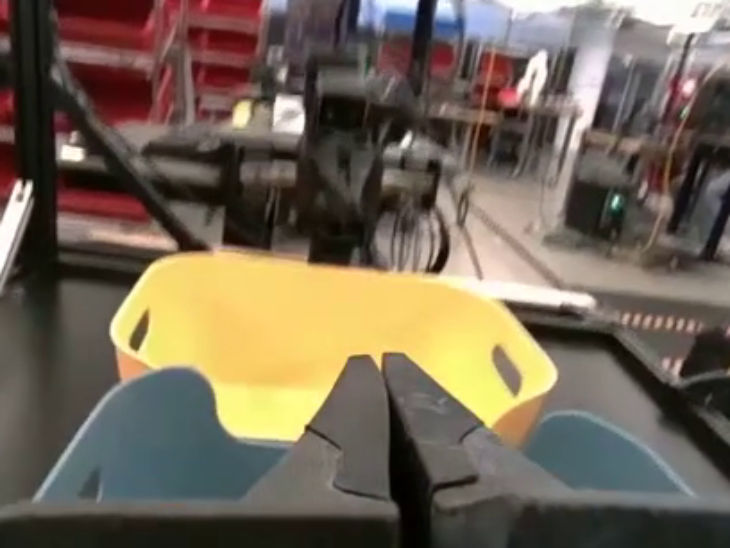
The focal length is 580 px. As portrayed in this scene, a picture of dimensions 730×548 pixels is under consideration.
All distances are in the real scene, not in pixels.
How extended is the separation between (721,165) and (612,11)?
1378 mm

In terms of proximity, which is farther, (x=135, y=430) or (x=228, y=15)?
(x=228, y=15)

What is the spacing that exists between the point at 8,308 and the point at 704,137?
15.593 ft

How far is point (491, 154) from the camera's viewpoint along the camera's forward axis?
5.05 m

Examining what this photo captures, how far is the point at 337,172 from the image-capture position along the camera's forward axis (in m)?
0.47

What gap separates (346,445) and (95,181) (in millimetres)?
1114

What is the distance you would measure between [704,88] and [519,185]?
141.7 centimetres

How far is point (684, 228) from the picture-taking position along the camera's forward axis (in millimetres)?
4564

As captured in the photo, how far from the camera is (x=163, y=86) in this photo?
240.8 cm

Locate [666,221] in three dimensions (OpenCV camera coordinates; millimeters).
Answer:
(2211, -388, 4522)

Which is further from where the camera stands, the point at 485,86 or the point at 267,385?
the point at 485,86

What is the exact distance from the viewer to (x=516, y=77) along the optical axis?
4.84m

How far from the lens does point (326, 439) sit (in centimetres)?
7.1

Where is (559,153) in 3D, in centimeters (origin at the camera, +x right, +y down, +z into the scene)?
(154.7, -97.3, 487.0)

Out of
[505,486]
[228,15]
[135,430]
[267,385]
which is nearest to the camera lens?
[505,486]

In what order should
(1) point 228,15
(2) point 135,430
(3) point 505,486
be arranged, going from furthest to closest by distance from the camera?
(1) point 228,15
(2) point 135,430
(3) point 505,486

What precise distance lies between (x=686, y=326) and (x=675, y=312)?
8.52 inches

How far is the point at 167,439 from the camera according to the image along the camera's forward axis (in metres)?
0.31

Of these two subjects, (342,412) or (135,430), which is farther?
(135,430)

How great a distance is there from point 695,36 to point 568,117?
0.96 metres

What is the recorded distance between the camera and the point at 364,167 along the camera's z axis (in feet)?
1.58

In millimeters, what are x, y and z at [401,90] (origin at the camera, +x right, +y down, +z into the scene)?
(30, -160, 515)

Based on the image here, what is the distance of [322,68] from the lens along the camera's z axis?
0.52 metres
